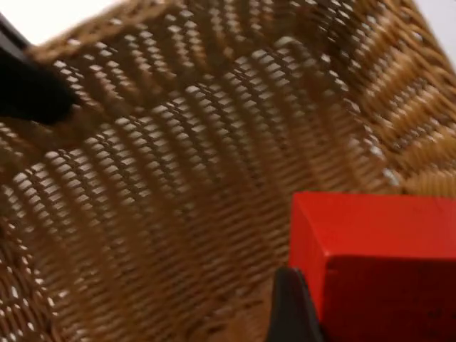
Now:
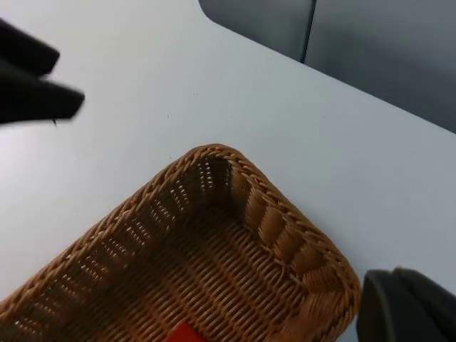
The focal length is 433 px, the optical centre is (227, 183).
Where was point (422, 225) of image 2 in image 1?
out of view
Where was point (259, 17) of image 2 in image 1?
out of view
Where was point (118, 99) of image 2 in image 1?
out of view
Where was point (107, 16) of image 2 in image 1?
out of view
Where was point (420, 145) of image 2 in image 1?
out of view
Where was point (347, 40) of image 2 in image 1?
out of view
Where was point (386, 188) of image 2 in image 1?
out of view
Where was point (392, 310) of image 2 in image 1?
on the gripper
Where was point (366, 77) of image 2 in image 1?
out of view
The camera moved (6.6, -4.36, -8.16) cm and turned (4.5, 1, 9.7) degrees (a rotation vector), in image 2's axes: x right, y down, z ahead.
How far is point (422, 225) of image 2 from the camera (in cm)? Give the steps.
Match in image 1: out of view, so can't triangulate
Depth ~ 42.6 cm
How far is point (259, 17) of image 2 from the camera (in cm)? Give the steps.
Match in image 1: out of view, so can't triangulate
Depth ~ 56.3 cm
